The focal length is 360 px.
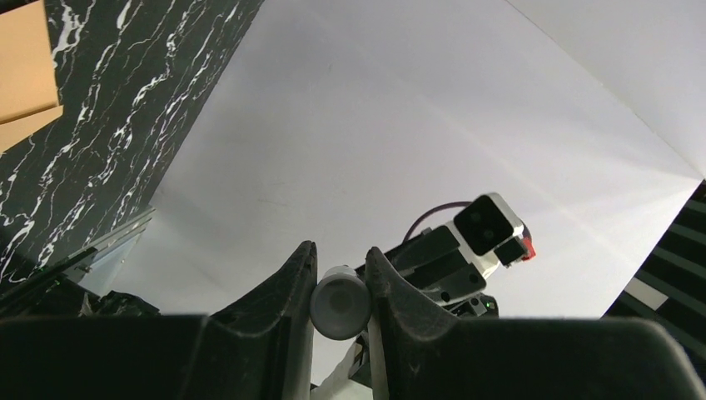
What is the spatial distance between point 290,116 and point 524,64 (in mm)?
467

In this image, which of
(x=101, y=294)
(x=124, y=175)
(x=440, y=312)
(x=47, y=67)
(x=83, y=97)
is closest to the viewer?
(x=440, y=312)

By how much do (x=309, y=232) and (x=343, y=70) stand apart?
33.5 centimetres

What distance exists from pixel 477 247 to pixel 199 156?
1.930 ft

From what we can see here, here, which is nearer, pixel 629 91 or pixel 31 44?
pixel 31 44

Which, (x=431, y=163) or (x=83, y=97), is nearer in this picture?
(x=83, y=97)

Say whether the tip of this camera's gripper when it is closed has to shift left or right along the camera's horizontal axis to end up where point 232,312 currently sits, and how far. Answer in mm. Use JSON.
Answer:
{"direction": "left", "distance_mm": 22}

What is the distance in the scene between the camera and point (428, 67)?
0.696 m

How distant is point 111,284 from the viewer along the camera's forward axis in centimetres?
78.6

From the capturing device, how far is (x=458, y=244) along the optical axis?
0.288 metres

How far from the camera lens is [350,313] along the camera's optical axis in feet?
0.365

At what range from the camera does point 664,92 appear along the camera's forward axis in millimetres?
680

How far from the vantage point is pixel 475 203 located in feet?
1.024

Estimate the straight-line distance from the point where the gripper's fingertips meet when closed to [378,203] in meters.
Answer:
0.613

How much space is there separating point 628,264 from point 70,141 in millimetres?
1031

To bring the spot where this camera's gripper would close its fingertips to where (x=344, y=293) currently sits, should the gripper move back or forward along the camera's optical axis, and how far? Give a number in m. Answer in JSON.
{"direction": "back", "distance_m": 0.037}

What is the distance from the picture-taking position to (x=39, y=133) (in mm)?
299

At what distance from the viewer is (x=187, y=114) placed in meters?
0.613

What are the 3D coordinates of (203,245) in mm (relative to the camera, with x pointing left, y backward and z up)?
(307, -771, -90)

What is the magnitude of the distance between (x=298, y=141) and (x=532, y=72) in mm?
480

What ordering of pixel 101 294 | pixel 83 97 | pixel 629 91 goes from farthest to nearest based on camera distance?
pixel 101 294 → pixel 629 91 → pixel 83 97

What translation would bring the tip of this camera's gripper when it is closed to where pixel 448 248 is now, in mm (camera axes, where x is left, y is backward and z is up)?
(-83, -134, -18)

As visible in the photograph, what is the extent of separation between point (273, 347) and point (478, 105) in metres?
0.744

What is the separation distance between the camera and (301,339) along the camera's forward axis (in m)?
0.095

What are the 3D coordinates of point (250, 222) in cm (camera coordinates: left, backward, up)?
(20.3, -75.8, -3.9)

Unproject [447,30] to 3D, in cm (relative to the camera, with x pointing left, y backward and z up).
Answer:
(-19.2, -68.1, 32.9)
